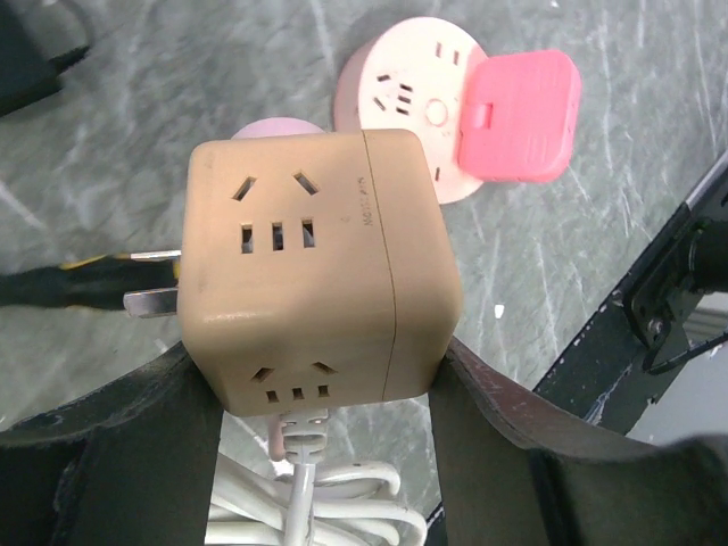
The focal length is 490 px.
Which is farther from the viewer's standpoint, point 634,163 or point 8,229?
point 634,163

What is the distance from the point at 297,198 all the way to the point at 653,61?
0.414 meters

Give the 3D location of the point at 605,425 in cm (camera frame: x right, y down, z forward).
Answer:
(20.1, 12.8, 41.0)

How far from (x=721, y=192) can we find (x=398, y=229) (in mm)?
473

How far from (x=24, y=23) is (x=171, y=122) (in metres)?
0.068

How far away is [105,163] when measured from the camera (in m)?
0.223

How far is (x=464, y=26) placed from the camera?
1.019 ft

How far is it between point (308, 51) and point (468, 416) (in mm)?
228

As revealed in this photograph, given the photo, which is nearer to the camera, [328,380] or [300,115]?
[328,380]

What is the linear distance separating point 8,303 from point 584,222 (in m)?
0.368

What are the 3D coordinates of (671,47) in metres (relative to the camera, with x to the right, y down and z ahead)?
(0.256, -0.188, 0.411)

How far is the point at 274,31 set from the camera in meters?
0.254

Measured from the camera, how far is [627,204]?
0.402 m

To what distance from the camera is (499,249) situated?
34.2cm

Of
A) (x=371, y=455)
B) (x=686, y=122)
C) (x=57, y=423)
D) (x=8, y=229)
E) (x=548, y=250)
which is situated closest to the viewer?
(x=57, y=423)

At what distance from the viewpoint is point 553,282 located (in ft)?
1.215

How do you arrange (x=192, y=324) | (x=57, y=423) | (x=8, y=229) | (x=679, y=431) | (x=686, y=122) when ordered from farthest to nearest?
(x=679, y=431) > (x=686, y=122) > (x=8, y=229) > (x=192, y=324) > (x=57, y=423)

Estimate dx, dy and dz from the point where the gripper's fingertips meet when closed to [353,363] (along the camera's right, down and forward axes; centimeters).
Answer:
(0.7, 0.2, -3.7)

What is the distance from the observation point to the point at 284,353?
104mm

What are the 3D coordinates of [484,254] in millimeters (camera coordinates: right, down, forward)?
(81, -13, 336)

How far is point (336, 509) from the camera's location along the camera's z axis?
184 mm

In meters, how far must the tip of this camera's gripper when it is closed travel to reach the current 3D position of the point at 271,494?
0.063

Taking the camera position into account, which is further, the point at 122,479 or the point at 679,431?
the point at 679,431

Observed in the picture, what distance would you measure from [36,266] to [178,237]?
62 mm

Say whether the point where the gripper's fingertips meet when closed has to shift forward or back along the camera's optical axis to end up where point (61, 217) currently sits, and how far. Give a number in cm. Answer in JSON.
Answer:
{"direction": "forward", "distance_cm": 6.8}

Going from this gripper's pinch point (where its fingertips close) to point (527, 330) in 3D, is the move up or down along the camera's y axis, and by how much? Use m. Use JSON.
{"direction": "down", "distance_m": 0.024}

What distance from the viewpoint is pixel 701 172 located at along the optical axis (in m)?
0.448
